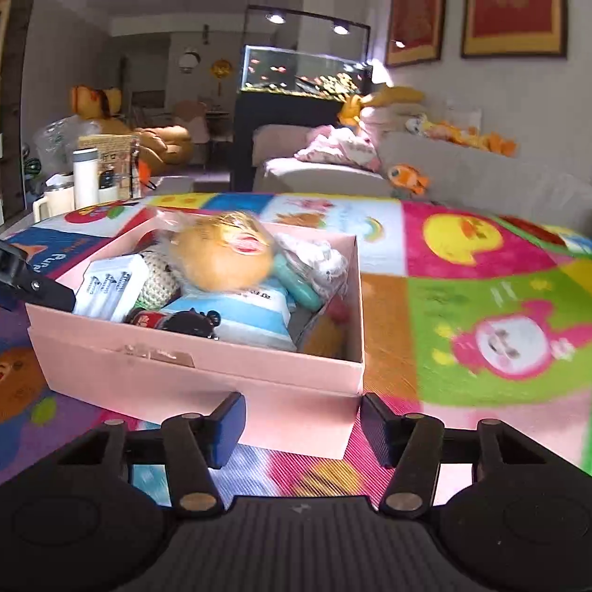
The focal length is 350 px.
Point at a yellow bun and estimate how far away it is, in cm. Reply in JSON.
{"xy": [224, 252], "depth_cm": 21.4}
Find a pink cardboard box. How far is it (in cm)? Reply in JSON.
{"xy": [144, 373], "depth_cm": 14.6}
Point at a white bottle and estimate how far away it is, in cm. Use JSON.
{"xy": [84, 159], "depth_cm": 64.6}
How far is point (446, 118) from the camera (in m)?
1.513
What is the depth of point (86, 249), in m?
0.393
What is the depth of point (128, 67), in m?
4.000
